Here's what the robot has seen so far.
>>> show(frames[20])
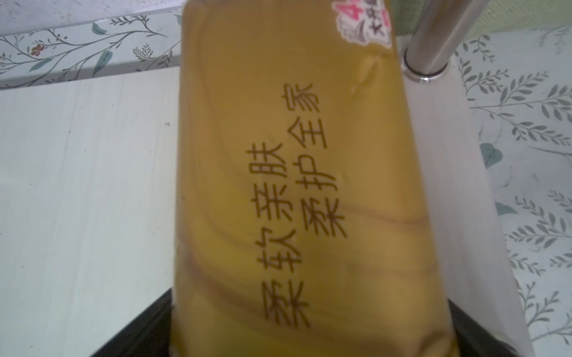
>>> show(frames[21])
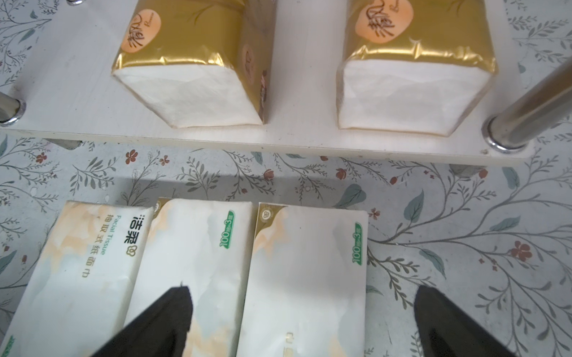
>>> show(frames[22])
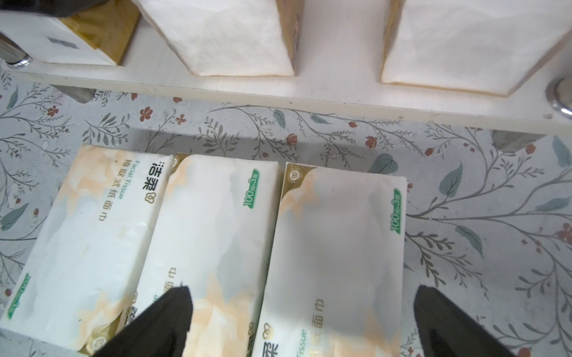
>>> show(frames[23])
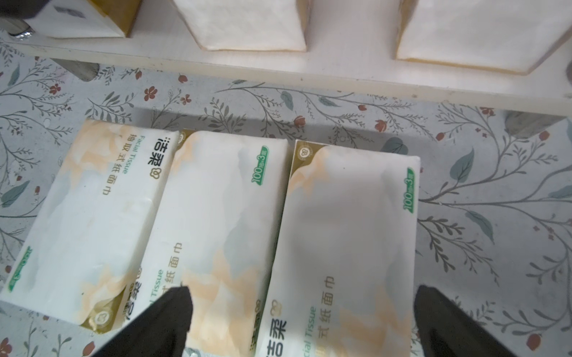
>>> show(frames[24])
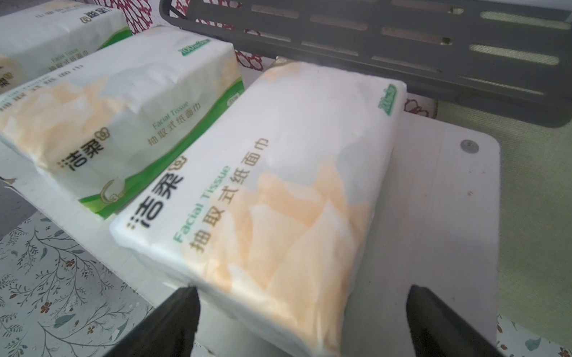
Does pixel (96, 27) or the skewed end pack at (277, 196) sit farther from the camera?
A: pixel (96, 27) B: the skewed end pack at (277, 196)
A
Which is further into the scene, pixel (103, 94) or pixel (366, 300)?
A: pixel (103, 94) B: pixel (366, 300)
A
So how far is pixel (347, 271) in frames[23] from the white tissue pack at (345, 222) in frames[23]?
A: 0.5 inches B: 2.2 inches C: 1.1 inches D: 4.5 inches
C
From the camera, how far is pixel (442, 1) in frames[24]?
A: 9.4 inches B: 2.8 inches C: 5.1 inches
A
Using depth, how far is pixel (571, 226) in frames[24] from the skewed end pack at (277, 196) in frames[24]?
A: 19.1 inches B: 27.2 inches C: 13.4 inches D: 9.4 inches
C
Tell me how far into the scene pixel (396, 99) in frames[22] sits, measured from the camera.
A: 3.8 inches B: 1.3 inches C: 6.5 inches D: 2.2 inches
C
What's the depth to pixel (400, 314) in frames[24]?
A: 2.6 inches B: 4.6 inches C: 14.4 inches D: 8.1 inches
B
